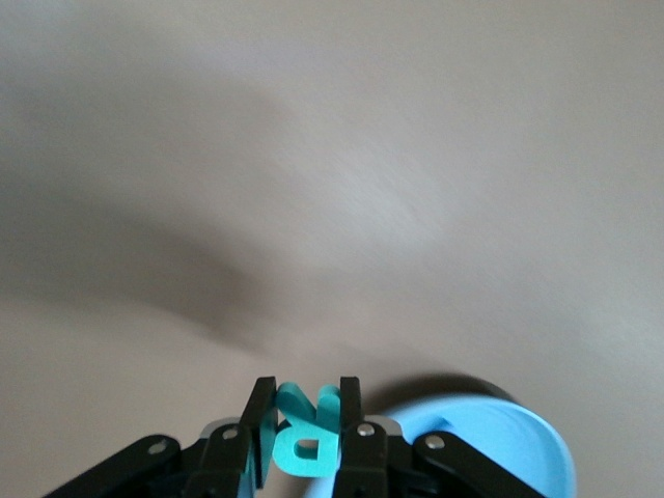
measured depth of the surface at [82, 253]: 20.8 cm
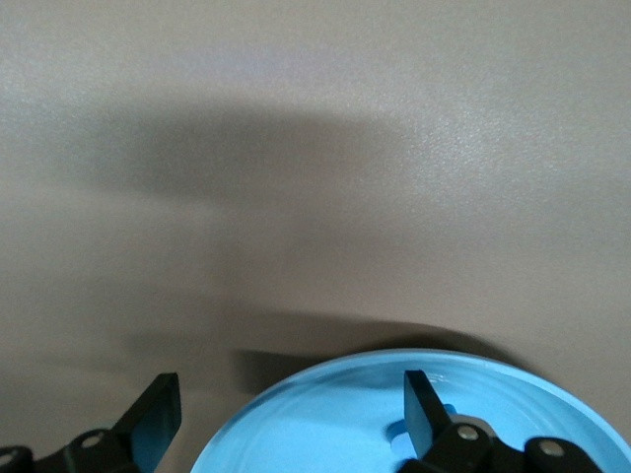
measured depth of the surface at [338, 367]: 13.6 cm
